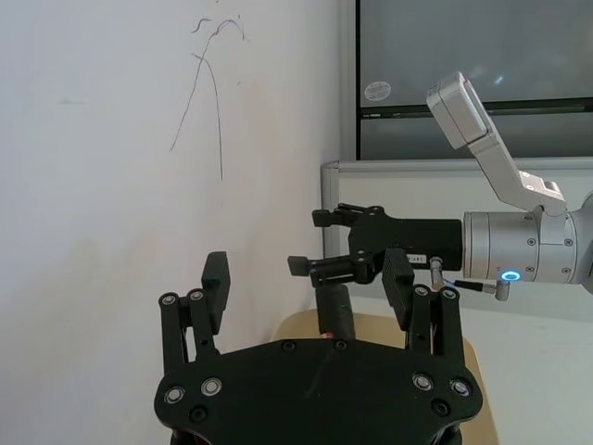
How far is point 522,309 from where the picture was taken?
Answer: 86.1 cm
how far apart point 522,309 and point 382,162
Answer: 48.6 cm
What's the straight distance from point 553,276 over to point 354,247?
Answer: 16.6 cm
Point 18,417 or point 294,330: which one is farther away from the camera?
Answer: point 294,330
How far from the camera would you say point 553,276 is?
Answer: 30.1 cm
